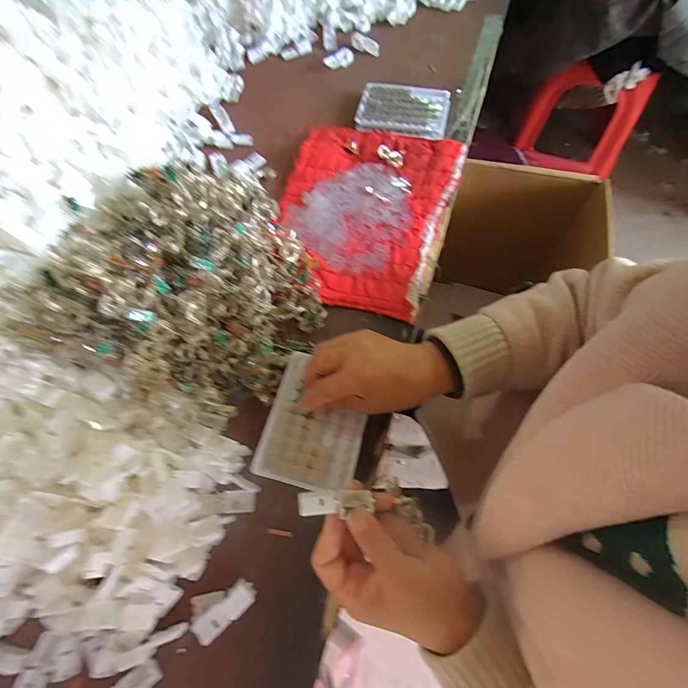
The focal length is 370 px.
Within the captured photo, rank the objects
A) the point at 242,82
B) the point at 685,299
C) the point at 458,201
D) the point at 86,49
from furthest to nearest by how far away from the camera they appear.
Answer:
the point at 458,201 → the point at 242,82 → the point at 86,49 → the point at 685,299

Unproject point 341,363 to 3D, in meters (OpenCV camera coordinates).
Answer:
(-0.002, 0.017, 0.318)

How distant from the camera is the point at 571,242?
3.125ft

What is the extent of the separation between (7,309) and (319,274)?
0.320 m

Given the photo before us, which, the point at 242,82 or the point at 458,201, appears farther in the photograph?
the point at 458,201

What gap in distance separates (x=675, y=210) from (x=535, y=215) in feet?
2.846

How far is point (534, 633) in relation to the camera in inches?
9.22

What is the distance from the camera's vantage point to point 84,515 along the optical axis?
318 millimetres

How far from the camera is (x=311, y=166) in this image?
526mm

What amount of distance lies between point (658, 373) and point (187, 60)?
0.749 metres

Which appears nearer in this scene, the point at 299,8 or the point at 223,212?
the point at 223,212

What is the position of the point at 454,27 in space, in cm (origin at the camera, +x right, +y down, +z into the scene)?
(20.7, -59.1, 68.3)

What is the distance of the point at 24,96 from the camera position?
0.499 meters

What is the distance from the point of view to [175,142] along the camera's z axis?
556 mm

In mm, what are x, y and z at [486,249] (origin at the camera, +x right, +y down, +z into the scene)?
(408, -270, 1045)

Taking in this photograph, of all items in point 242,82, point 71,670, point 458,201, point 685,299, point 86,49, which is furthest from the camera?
point 458,201

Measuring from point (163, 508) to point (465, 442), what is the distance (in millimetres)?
338

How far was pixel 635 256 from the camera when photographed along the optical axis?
4.257 feet

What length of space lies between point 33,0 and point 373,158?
51.1 cm

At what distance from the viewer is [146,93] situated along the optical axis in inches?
21.87

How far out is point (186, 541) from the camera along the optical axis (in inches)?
12.48

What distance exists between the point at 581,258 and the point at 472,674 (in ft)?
3.368

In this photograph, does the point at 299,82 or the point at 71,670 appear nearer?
the point at 71,670
